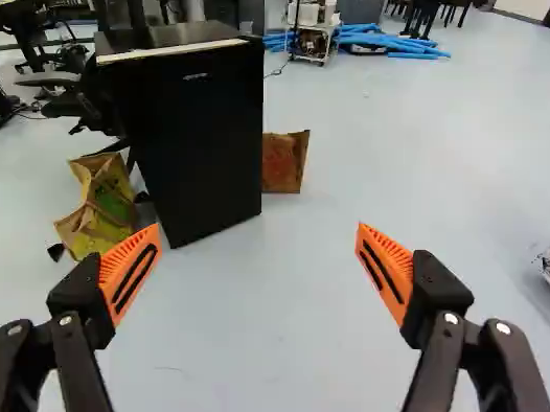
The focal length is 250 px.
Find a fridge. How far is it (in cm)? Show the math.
Location: (189, 144)
Edges: (130, 141), (262, 124)
Apparent span = sqrt((262 - 130)^2 + (141 - 124)^2) = 133 px
True span ≈ 44.2 cm
Distance = focal length * true span / apparent span = 250 * 44.2 / 133 = 83.1 cm
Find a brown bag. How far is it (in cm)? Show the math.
Location: (285, 161)
Edges: (285, 133), (285, 192)
Apparent span = 192 - 133 = 59 px
True span ≈ 32.5 cm
Distance = focal length * true span / apparent span = 250 * 32.5 / 59 = 137.7 cm
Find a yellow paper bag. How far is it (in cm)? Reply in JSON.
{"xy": [99, 207], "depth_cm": 100.3}
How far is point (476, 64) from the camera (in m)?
3.048
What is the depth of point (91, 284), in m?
0.117
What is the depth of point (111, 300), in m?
0.122
